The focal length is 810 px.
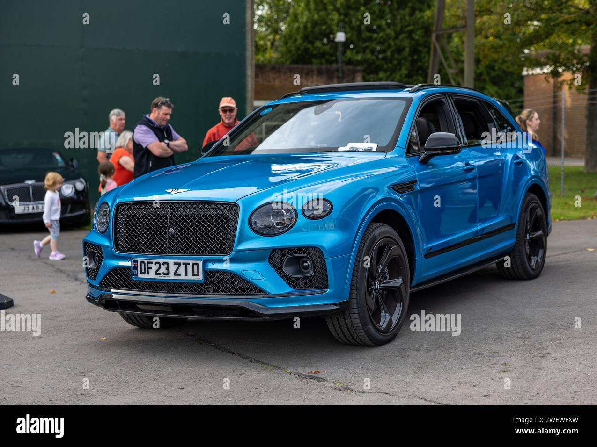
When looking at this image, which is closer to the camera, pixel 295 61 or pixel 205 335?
pixel 205 335

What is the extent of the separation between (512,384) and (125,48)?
15175mm

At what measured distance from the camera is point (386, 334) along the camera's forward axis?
5.56 metres

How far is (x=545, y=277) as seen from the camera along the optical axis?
8191mm

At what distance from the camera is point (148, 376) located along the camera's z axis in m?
4.99

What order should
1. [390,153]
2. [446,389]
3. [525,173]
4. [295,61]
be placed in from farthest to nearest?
[295,61] → [525,173] → [390,153] → [446,389]

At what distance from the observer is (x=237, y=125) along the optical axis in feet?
23.6

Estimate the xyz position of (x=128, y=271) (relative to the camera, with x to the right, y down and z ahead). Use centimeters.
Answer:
(-112, 32, 532)

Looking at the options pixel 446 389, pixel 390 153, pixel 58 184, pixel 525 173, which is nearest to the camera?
pixel 446 389

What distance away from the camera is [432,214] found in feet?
20.3

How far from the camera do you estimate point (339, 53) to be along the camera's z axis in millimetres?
35659

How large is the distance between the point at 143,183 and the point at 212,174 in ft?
1.67

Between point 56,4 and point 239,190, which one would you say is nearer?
point 239,190

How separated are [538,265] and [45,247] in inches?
283

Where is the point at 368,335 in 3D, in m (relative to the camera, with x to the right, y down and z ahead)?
(0.47, 0.75, 5.38)

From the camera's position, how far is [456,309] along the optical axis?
681cm

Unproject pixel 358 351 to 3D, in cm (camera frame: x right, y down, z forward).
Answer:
(40, 86, 542)

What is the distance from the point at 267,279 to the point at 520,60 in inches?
975

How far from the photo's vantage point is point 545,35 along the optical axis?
25683 millimetres

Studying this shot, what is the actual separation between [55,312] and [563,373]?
4.35 m

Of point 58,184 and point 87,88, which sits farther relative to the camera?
point 87,88

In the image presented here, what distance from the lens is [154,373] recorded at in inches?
199

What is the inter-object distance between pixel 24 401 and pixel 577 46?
81.9 ft
